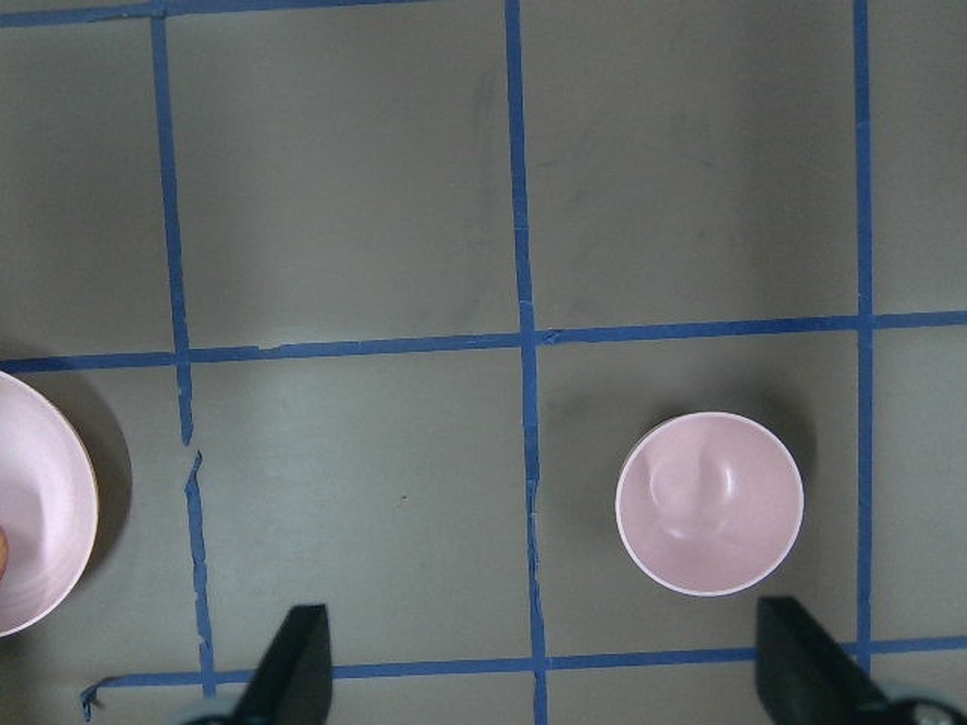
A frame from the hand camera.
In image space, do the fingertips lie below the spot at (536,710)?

no

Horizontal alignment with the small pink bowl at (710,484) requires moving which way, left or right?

right

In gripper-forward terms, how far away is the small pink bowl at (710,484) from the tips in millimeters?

335 mm

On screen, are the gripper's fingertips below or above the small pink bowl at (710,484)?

below

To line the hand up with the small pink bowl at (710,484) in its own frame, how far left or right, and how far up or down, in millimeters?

right 144 mm, then down 62 mm

